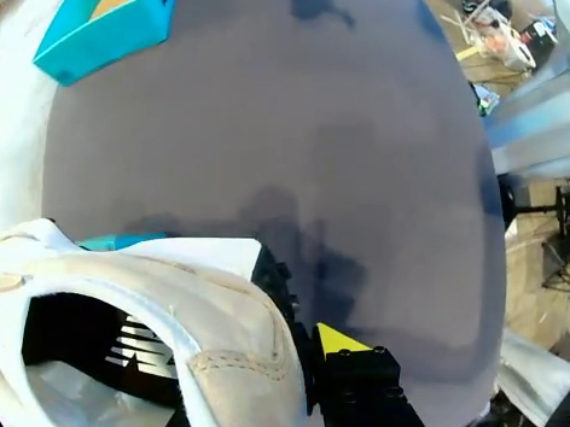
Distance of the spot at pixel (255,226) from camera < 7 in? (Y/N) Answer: N
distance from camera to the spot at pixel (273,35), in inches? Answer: About 16.0 in
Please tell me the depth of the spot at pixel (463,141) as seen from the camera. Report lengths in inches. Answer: About 15.8 in
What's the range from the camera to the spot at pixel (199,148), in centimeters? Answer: About 38.5 cm
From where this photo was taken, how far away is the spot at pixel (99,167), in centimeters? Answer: About 37.9 cm
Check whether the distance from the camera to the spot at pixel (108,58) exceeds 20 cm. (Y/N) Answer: Y
